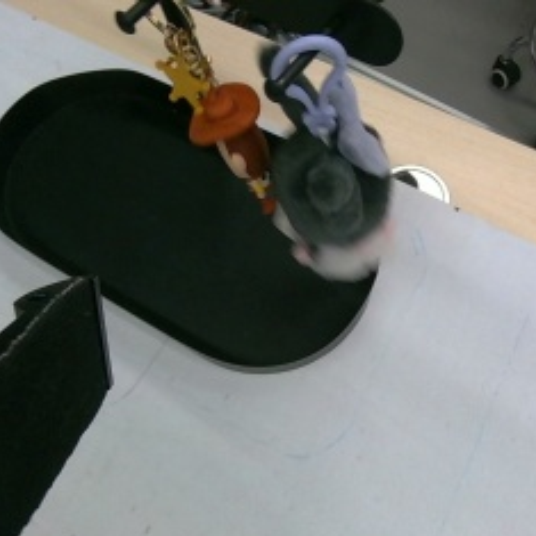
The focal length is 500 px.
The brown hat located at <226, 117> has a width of 2.6 cm.
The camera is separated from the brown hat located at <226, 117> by 25.5 cm.
